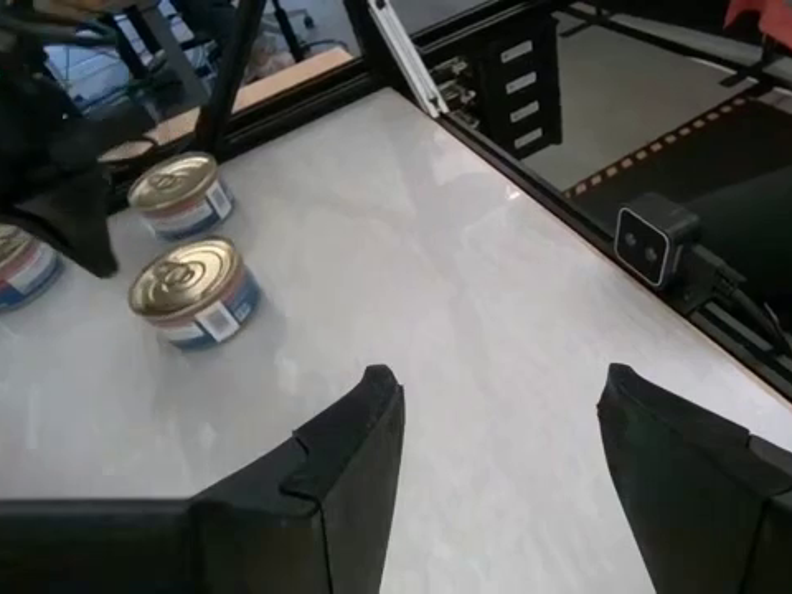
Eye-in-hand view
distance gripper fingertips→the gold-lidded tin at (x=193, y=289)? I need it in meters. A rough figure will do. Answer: Approx. 0.33 m.
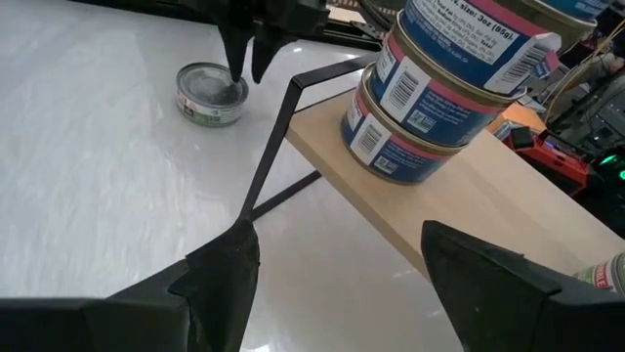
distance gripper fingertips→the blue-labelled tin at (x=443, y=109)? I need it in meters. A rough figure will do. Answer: Approx. 0.10 m.
